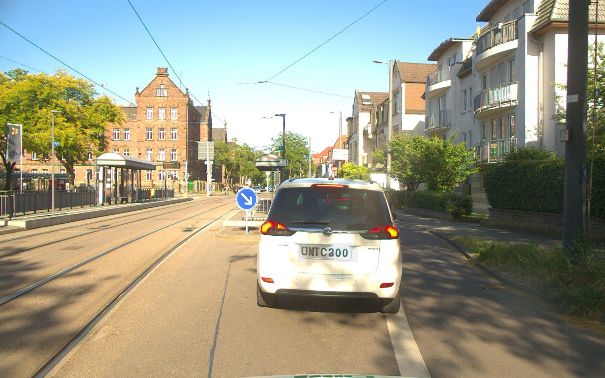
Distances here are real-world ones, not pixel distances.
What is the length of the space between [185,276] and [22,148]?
139 feet

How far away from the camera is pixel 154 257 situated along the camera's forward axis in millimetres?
10907

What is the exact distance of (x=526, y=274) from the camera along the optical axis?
874cm

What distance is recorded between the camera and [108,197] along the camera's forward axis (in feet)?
107

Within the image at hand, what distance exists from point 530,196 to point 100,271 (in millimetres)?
13076

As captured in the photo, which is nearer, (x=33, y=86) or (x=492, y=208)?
(x=492, y=208)

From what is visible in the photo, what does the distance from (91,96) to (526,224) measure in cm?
5149

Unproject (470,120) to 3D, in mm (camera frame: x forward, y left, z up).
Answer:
(33203, -10623, 4053)

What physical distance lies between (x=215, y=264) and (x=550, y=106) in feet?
65.1

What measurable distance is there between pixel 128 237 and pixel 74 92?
46.9 metres

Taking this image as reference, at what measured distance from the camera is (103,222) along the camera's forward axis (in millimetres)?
21380

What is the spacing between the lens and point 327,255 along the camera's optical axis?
19.4 feet

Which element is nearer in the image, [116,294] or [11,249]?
[116,294]

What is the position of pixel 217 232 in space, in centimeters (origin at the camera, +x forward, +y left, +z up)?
(1663, 294, -145)

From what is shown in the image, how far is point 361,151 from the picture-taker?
220 ft

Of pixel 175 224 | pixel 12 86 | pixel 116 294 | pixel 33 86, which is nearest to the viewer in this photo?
pixel 116 294

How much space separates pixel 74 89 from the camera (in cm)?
5578

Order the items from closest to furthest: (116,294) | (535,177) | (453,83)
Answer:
(116,294)
(535,177)
(453,83)

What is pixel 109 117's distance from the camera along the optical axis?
57296 millimetres

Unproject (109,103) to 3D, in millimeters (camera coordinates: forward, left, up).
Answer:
(55889, 21725, 8677)

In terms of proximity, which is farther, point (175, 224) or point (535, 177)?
point (175, 224)

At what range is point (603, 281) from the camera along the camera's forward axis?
6.20m

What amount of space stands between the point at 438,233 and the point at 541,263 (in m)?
9.40
